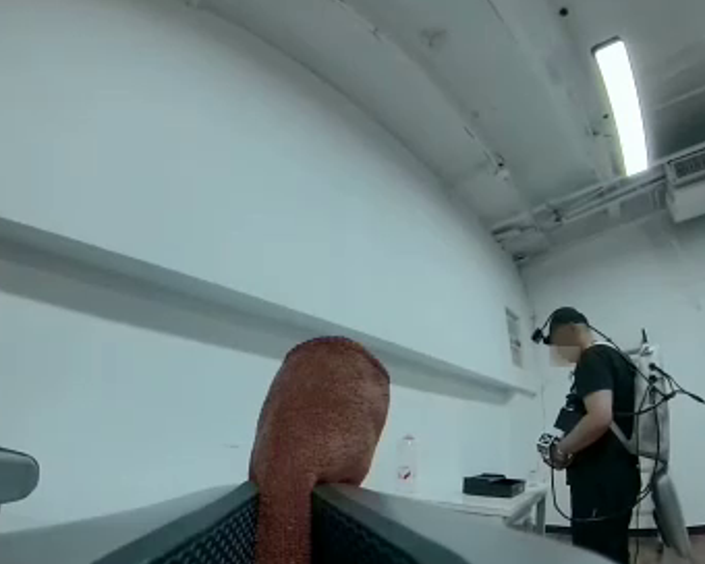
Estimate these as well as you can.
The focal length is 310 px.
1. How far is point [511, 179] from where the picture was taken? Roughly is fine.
about 2.4 m
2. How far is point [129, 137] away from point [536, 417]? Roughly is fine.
about 3.7 m
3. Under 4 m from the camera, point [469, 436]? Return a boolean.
true
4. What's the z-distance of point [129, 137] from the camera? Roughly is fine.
about 0.9 m
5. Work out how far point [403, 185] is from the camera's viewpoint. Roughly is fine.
about 2.1 m
